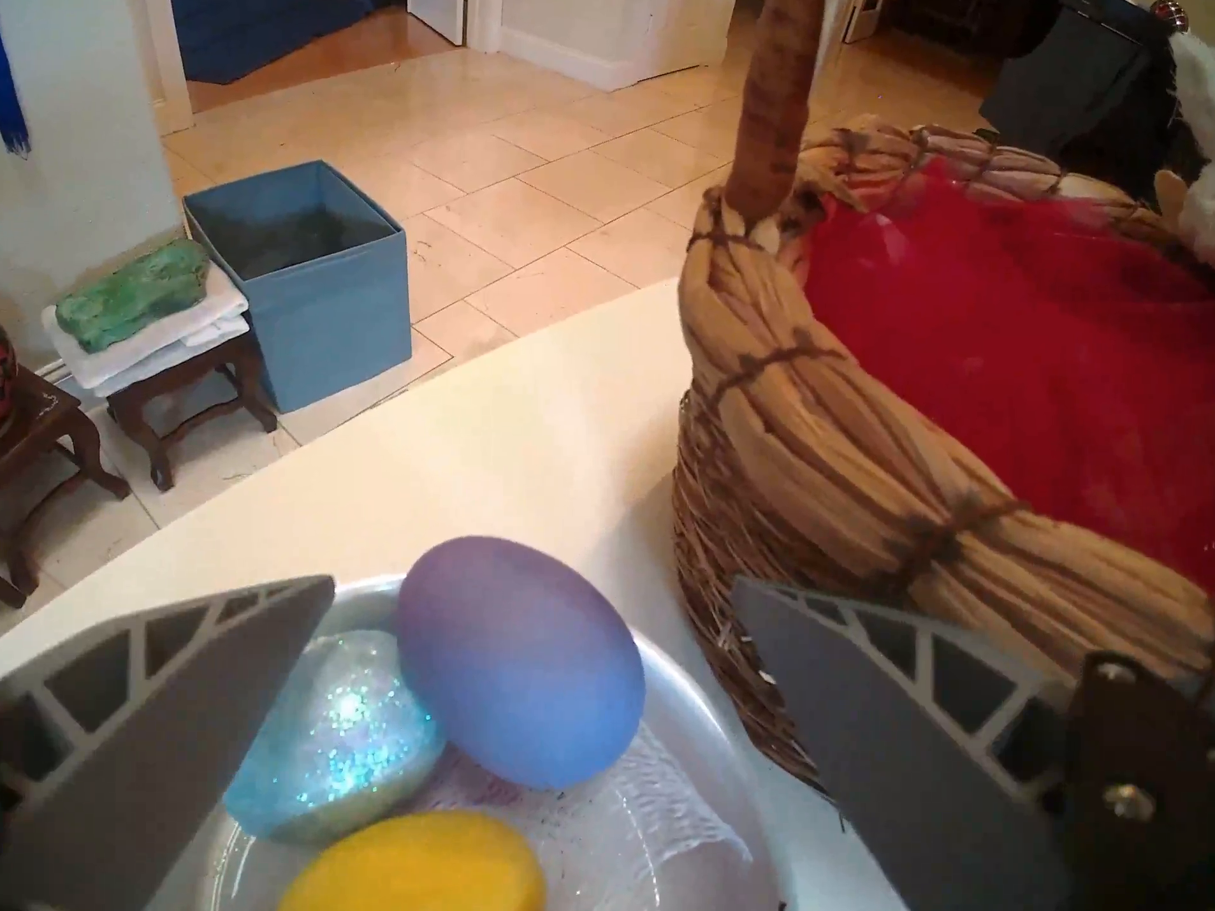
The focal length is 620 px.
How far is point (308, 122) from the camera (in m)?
2.288
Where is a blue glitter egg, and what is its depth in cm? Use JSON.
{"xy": [328, 744], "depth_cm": 11.4}
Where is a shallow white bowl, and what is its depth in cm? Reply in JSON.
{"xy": [753, 885], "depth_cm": 10.9}
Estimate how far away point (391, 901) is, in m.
0.097
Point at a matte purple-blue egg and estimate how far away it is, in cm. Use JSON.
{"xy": [516, 662], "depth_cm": 10.5}
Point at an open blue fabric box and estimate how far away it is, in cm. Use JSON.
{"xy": [304, 286], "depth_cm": 108.1}
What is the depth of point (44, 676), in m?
0.064
